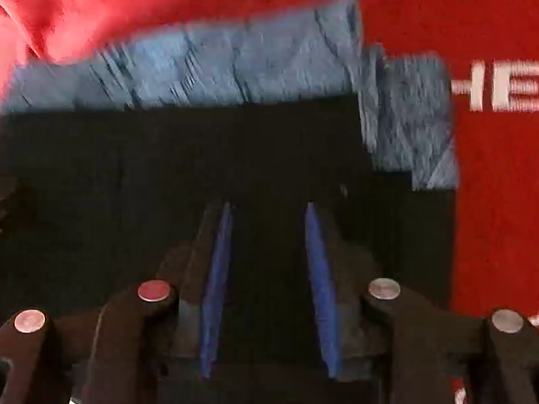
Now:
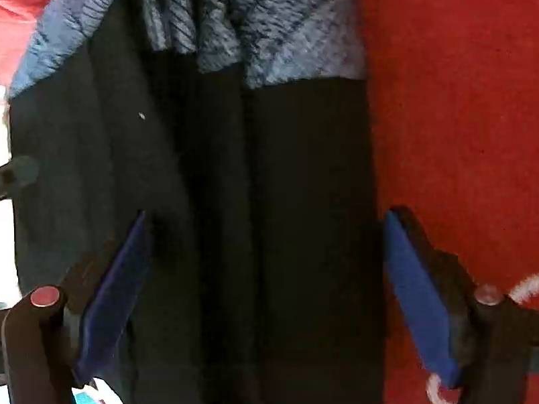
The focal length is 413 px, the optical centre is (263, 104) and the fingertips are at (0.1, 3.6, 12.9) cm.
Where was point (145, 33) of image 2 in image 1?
[360, 128]
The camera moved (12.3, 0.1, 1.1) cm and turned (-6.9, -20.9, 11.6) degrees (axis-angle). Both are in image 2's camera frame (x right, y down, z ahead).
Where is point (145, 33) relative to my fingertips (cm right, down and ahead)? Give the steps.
In image 1: (360, 128)
Lens distortion: small
With the camera's turn undone = (360, 128) rotated by (6.9, 20.9, -11.6) degrees = (541, 37)
Parallax in x = 541 - 145 = 396 px
Pixels from centre = 541 - 263 = 278 px
Depth = (focal length · move right - pixels from centre · move ahead) / parallax = (413 · 12.3 - 278 · 1.1) / 396 = (5079.9 - 305.8) / 396 = 4774.1 / 396 = 12.1 cm
Right of the camera ≈ -3.6 cm
Down from the camera ≈ -2.1 cm
Offset = (right, down, depth) - fingertips = (-3.6, -2.1, 12.1) - (0.1, 3.6, 12.9) = (-3.7, -5.7, -0.8) cm
If I closed now, would that point be between the fingertips? no
